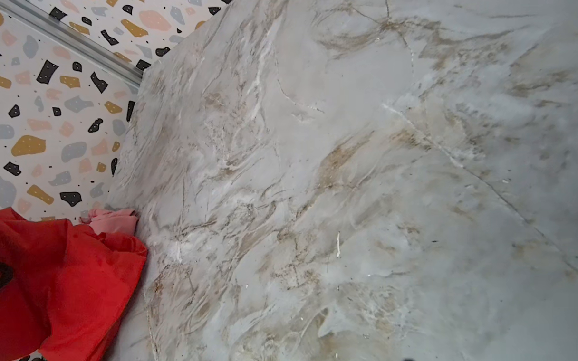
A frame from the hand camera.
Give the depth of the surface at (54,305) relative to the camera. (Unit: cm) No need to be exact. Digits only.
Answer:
43
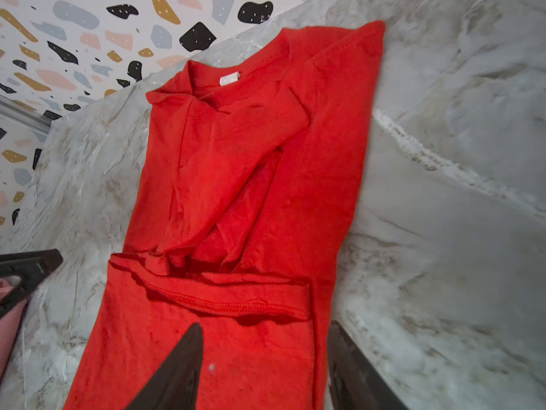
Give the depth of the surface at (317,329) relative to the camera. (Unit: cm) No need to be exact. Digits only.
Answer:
15
